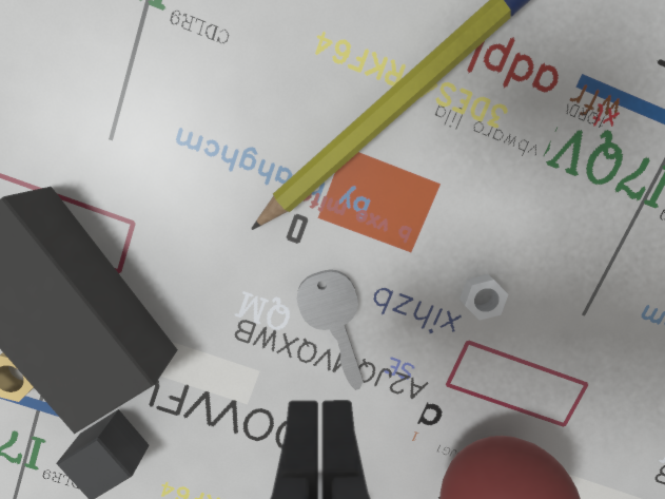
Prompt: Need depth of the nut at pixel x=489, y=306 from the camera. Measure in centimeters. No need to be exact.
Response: 21 centimeters.

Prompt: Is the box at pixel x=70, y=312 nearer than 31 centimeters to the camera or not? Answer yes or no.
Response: Yes.

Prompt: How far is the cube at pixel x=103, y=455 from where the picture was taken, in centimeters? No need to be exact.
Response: 21 centimeters.

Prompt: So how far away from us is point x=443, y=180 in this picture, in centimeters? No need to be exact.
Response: 20 centimeters.

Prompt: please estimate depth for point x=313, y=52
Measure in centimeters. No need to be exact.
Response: 19 centimeters.

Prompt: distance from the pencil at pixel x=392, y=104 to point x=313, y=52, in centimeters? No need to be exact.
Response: 4 centimeters.

